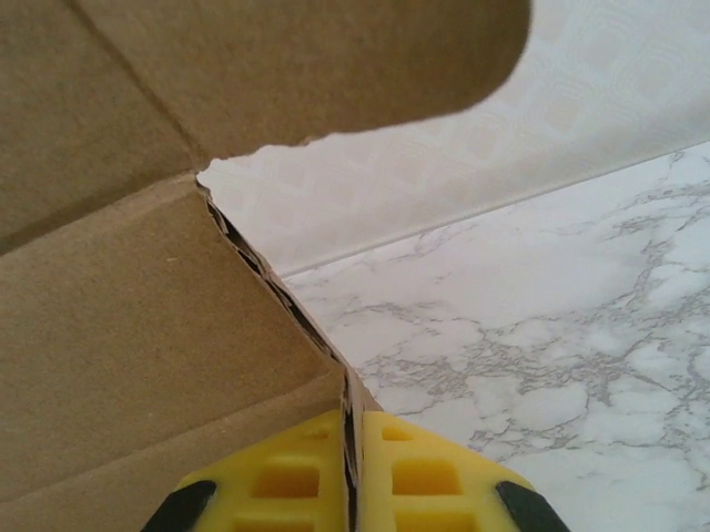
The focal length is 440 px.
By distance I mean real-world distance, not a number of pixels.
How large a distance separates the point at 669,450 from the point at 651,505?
1.06 inches

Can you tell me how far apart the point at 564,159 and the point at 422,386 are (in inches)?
9.09

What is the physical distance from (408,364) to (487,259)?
0.10 metres

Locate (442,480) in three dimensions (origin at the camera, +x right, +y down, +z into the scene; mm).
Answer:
(14, 34, 70)

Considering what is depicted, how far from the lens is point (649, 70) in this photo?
12.42 inches

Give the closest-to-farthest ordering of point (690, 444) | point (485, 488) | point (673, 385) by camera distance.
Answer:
point (485, 488) < point (690, 444) < point (673, 385)

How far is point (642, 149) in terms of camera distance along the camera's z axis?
0.35 m

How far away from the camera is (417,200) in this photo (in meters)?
0.40

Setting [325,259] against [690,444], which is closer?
[690,444]

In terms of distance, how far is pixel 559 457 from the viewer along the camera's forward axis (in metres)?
0.21

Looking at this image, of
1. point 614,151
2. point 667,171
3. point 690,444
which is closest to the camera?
point 690,444

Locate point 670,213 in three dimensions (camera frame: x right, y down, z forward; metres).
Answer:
(0.211, -0.038, 0.289)

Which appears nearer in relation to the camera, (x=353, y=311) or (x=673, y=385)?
(x=673, y=385)

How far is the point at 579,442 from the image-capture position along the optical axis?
211mm

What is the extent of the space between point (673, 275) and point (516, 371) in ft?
0.36

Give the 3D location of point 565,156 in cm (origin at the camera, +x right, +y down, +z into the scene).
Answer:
(17.6, -9.4, 36.2)

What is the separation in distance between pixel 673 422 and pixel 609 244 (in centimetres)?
12.9

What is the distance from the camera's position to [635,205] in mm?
307

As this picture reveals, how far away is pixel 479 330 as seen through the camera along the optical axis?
28.5cm

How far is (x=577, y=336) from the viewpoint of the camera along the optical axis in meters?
0.25

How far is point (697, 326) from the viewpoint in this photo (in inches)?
8.97

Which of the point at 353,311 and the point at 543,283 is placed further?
the point at 353,311

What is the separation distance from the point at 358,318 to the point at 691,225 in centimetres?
23.1
